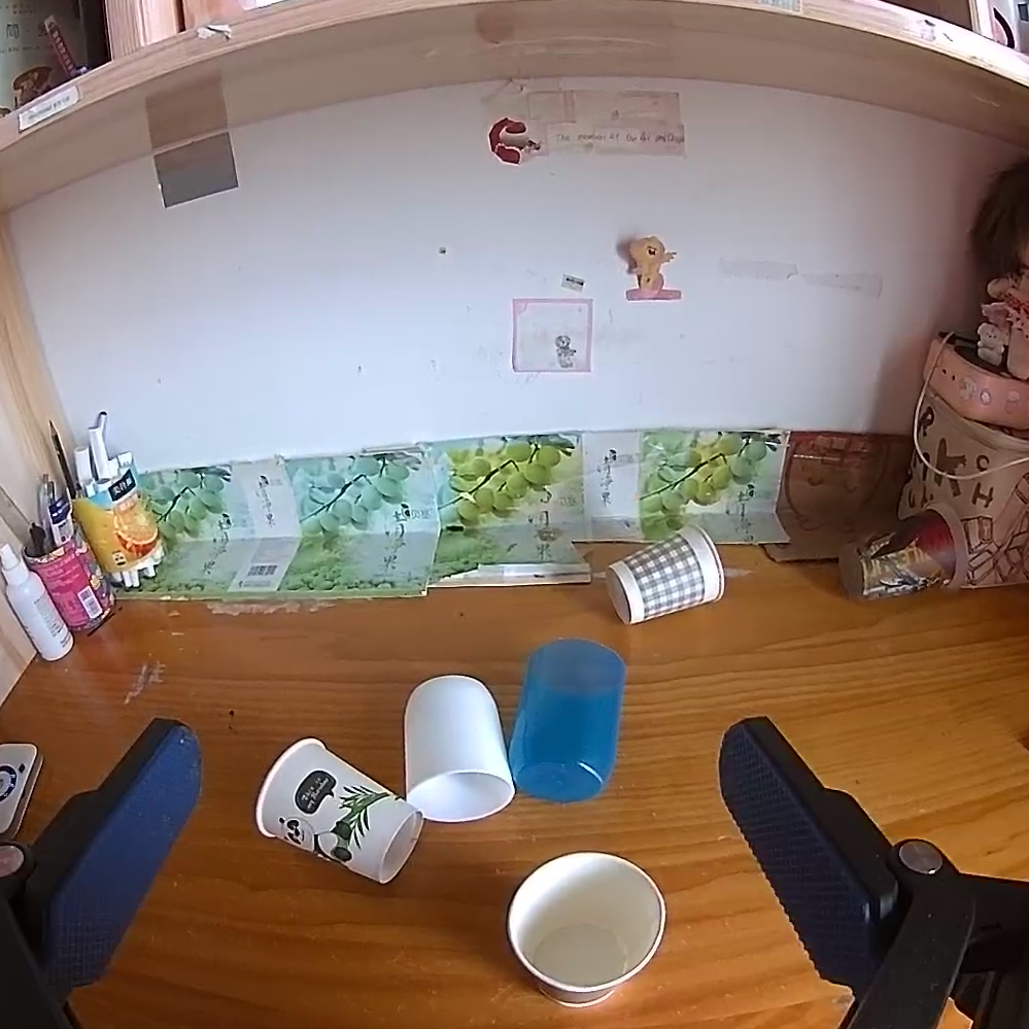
(1) Exceeds 20 cm in width: the blue cup at (563,745)?
Solution: nope
(2) I'd like the distance from the camera to the blue cup at (563,745).
Solution: approx. 36.9 cm
